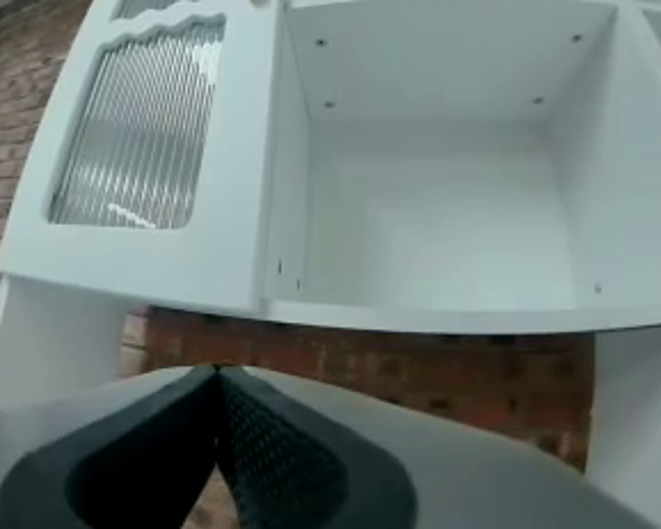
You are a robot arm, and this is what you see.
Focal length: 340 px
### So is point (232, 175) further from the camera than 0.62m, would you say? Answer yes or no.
No

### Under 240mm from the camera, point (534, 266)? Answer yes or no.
No

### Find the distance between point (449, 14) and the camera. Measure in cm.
Around 32.8cm.

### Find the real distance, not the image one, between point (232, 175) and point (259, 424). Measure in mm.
About 213mm, straight-line.

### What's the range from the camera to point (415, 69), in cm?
Depth: 41.7cm.

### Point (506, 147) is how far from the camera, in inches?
It's about 20.6in away.

